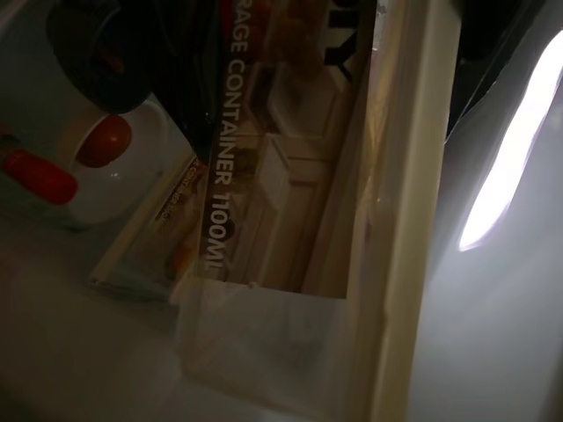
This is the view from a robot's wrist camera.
<question>How far away from the viewer does the surface at (461, 90) sit?
(1) 1.4 in
(2) 2.0 in
(3) 2.8 in
(4) 1.0 in</question>
<answer>(3) 2.8 in</answer>
<question>Can you tell how far the surface at (469, 103) is from the camera?
(1) 12.3 in
(2) 6.0 in
(3) 2.9 in</question>
<answer>(3) 2.9 in</answer>
<question>is the camera less than 1 in away from the surface at (206, 82)
(1) Yes
(2) No</question>
<answer>(2) No</answer>
<question>please estimate depth for the surface at (284, 62)
(1) 1.0 in
(2) 1.7 in
(3) 3.1 in</question>
<answer>(3) 3.1 in</answer>
<question>Tell me the distance between the camera and the surface at (436, 40).
(1) 2.5 in
(2) 1.5 in</question>
<answer>(1) 2.5 in</answer>
<question>Looking at this photo, what's the depth of the surface at (193, 126)?
(1) 3.3 in
(2) 25.8 in
(3) 13.0 in
(4) 6.6 in</question>
<answer>(1) 3.3 in</answer>
<question>In this picture, how far from the camera is the surface at (222, 110)?
(1) 4.7 in
(2) 3.2 in</question>
<answer>(2) 3.2 in</answer>
